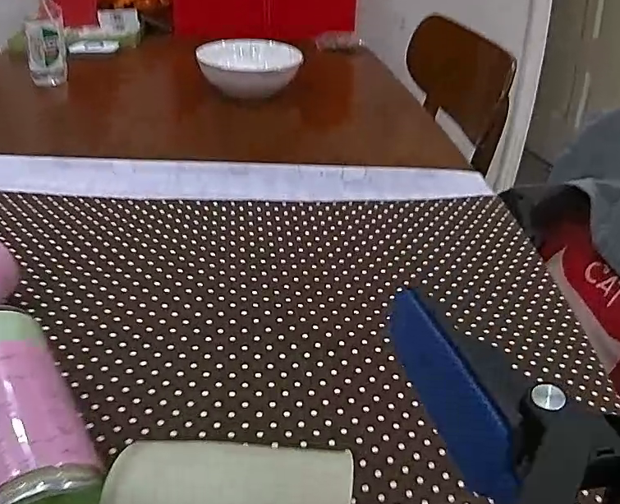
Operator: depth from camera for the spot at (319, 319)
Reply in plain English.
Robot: It's about 38.6 cm away.
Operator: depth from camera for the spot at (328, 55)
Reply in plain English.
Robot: It's about 97.3 cm away.
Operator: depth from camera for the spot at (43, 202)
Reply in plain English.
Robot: It's about 46.3 cm away.
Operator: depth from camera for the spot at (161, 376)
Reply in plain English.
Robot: It's about 32.5 cm away.
